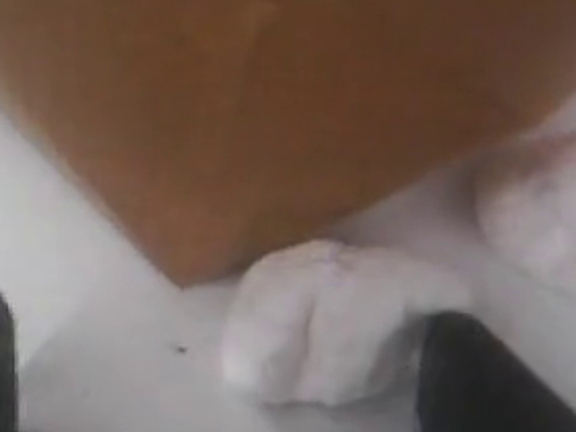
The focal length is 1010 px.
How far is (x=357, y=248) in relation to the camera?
131 mm

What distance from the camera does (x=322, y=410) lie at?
12.5 cm

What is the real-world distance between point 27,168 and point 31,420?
3.3cm

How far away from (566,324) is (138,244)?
0.182 ft

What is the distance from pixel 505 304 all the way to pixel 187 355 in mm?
41

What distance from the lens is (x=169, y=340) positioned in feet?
0.415

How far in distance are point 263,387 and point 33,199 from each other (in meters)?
0.039

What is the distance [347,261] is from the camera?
0.128m

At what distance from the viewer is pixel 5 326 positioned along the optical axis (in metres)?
0.110

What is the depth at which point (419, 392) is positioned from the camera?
0.402 feet

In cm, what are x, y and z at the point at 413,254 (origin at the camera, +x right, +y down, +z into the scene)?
(1.6, 0.5, 13.2)

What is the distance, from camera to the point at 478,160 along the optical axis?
0.458 ft

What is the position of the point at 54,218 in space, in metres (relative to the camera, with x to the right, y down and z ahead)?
(-0.031, 0.000, 0.131)

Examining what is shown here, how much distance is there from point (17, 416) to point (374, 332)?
0.044 meters

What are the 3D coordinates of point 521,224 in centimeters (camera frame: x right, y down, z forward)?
(3.0, 0.1, 13.5)

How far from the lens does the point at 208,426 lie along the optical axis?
123mm

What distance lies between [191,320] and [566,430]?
0.050m

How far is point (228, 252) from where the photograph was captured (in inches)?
5.29
